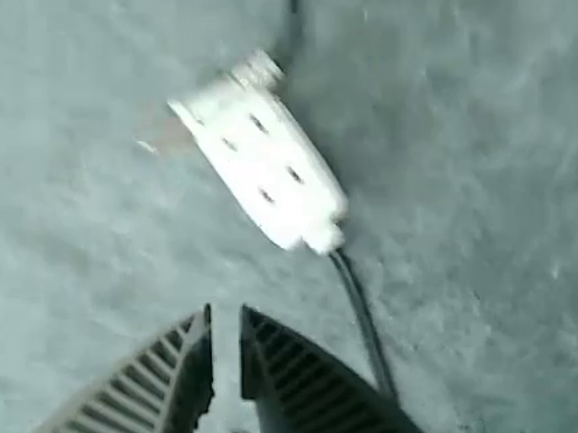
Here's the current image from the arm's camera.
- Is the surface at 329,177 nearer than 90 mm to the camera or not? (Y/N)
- N
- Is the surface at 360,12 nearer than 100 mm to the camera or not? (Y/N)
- N
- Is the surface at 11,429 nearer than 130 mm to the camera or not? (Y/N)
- N
